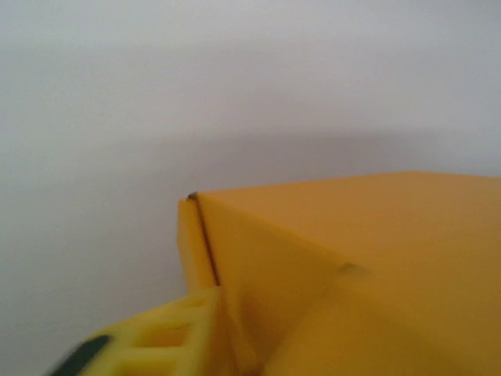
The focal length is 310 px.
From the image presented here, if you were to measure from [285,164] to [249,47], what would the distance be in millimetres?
103

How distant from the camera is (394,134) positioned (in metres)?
0.252

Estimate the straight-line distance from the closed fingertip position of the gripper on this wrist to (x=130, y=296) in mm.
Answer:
97

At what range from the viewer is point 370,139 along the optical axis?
0.243 meters

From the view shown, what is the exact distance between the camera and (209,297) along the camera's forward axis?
0.270ft

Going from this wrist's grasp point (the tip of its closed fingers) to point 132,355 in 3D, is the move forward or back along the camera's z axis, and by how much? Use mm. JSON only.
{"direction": "back", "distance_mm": 34}

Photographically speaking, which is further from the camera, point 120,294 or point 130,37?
point 130,37

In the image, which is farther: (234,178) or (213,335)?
(234,178)

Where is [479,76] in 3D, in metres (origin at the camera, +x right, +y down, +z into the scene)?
(0.237, -0.114, 0.311)

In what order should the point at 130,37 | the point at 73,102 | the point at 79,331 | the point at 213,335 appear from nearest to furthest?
the point at 213,335 → the point at 79,331 → the point at 73,102 → the point at 130,37

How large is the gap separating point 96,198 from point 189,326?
0.130 m

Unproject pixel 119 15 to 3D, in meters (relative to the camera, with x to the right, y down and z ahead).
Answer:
(-0.094, -0.126, 0.223)

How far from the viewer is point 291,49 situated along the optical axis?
0.838 ft

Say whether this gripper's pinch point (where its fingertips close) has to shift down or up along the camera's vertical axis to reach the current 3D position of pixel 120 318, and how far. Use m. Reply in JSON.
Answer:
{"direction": "down", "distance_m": 0.033}

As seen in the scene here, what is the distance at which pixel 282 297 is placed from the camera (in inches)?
3.16

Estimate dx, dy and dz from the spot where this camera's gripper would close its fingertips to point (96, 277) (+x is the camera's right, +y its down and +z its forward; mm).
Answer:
(-82, 12, 68)

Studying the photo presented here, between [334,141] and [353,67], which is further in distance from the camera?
[353,67]

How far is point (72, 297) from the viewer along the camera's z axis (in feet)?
0.508

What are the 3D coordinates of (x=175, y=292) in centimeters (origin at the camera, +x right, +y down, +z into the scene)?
(-4.0, 5.7, 16.9)

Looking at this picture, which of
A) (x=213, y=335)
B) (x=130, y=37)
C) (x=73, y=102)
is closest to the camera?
(x=213, y=335)

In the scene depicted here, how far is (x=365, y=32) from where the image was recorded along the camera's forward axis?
11.35 inches

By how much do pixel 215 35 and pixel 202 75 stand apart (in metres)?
0.042

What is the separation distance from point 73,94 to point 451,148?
0.296 meters

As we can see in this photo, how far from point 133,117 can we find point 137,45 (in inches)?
2.38

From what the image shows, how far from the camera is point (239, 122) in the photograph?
217 mm

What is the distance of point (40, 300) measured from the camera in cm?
15.1

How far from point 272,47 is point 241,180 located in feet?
0.401
